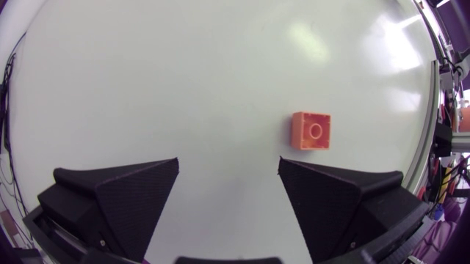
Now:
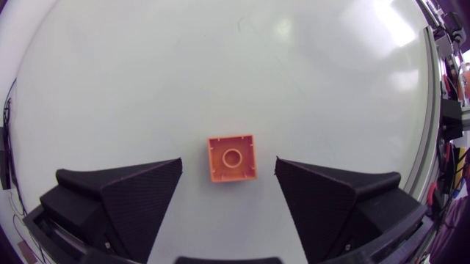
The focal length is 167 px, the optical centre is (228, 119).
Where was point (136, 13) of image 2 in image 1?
out of view
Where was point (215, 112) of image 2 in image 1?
[295, 93]
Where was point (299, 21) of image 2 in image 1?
[350, 38]
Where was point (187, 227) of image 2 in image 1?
[252, 197]
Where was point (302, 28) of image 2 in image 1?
[352, 44]
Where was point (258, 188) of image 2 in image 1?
[316, 161]
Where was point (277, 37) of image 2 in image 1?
[337, 47]
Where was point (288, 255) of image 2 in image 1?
hidden
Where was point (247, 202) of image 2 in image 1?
hidden
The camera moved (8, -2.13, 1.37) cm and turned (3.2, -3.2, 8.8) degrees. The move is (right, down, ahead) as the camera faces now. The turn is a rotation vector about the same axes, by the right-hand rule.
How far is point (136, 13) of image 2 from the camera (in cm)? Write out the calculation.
Match in image 1: out of view, so can't triangulate
Estimated depth: about 15.0 cm
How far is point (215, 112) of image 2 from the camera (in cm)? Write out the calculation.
Match in image 1: (295, 93)
Lens distortion: small
Corrected for the turn = (295, 93) rotated by (-3.2, 3.2, -8.8) degrees = (301, 91)
Parallax in x = 301 - 215 = 86 px
Pixels from centre = 301 - 228 = 73 px
Depth = (focal length * move right - pixels from centre * move ahead) / parallax = (167 * 8 - 73 * 1.37) / 86 = (1336 - 100.01) / 86 = 1235.99 / 86 = 14.4 cm
